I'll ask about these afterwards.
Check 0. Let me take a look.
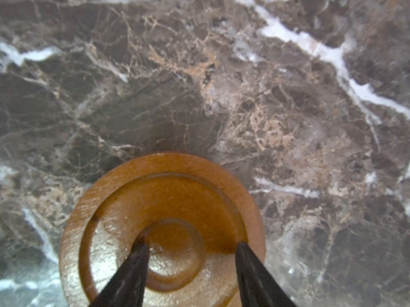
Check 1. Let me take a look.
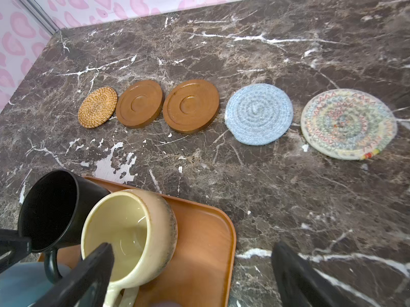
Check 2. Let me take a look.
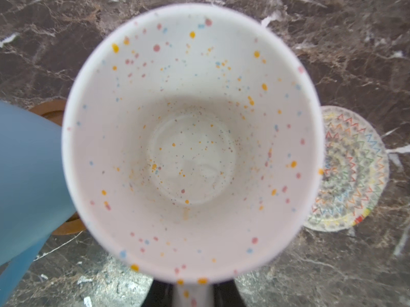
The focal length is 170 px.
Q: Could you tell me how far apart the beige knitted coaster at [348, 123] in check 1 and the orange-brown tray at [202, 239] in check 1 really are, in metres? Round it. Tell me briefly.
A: 0.25 meters or so.
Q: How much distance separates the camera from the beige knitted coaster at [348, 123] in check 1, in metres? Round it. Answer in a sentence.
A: The camera is 0.25 meters from the beige knitted coaster at [348, 123] in check 1.
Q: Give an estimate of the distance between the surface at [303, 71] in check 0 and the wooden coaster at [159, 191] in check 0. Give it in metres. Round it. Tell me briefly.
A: Close to 0.11 meters.
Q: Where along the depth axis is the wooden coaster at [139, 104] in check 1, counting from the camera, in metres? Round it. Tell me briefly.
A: 0.35 meters, roughly.
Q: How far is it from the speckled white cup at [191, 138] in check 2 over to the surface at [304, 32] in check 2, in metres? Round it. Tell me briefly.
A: Roughly 0.15 meters.
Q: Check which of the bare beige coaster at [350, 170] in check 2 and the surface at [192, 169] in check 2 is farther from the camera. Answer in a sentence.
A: The bare beige coaster at [350, 170] in check 2 sits farther back.
